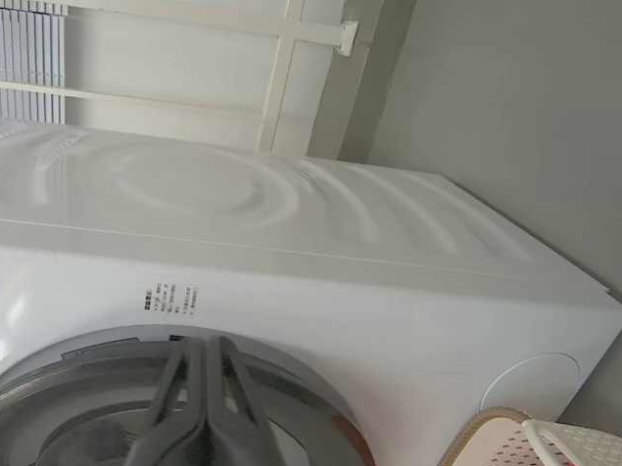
Prompt: Range to pixel (613,373)? Tell me briefly.
Response: It's 58.7 cm away.

Prompt: Given pixel (140,398) and the white railing at (119,2), return the one farther from the camera. Tell me briefly.
Response: The white railing at (119,2), it's more distant.

Prompt: Find which of pixel (186,298) and pixel (285,235) lies farther from the camera. Tell me briefly.
Response: Pixel (285,235) is further away.

Prompt: Pixel (140,398) from the white railing at (119,2), distance? Tell me briefly.
Response: About 103.2 cm.

Prompt: Farther one, pixel (447,114) or pixel (487,321)? Tell me briefly.
Response: Pixel (447,114), I'd say.

Prompt: Please report the distance between the lens and pixel (441,285). Tell me briefly.
Response: It's roughly 49.6 cm from the lens.

Prompt: Pixel (487,321) from pixel (186,298), distance? Tell me briefly.
Response: Just about 29.7 cm.

